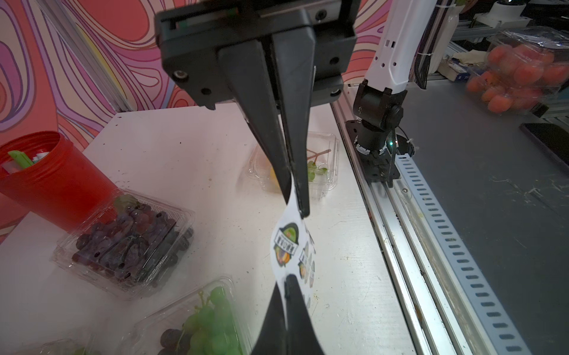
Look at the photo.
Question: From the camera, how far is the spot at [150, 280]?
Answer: 27.3 cm

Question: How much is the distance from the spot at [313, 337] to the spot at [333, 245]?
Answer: 29.7 cm

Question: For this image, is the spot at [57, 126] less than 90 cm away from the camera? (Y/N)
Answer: Y

